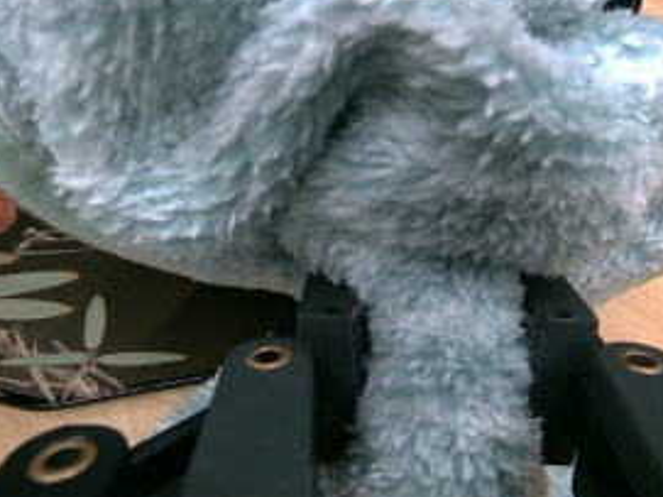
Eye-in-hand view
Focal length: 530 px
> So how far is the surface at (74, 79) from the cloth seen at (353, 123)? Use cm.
3.6 centimeters
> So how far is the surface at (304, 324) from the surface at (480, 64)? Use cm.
4.3 centimeters
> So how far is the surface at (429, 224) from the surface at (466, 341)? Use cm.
1.8 centimeters
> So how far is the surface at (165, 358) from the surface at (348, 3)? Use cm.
10.3 centimeters
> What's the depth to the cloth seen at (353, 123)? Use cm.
7.8 centimeters
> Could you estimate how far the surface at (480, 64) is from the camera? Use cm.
6.6 centimeters
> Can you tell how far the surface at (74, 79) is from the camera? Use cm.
7.1 centimeters
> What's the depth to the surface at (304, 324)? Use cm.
7.7 centimeters
